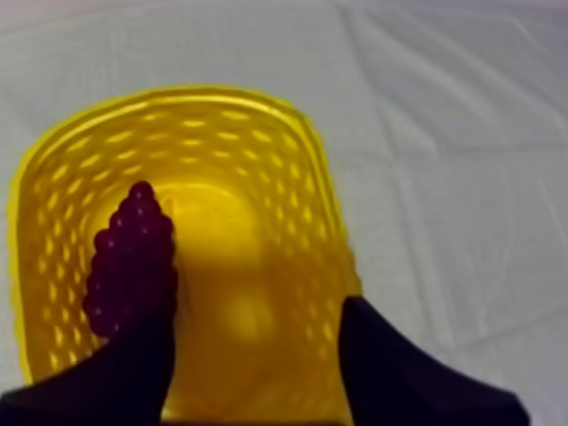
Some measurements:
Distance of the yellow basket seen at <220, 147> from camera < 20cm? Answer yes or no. no
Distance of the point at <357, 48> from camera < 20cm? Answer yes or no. no
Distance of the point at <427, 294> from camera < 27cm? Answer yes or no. no
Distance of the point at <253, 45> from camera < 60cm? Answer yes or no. yes
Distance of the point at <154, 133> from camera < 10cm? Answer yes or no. no
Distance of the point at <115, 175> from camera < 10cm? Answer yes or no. no
